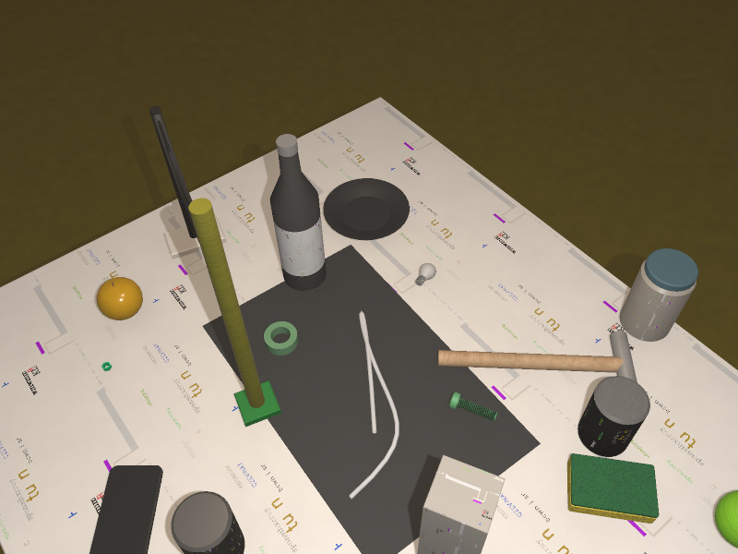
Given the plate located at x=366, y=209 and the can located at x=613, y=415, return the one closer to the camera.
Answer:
can
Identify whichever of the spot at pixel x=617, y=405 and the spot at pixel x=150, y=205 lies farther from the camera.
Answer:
spot at pixel x=150, y=205
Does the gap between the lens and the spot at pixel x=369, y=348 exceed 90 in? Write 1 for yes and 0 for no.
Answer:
0
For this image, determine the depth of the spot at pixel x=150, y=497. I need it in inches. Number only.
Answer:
37.9
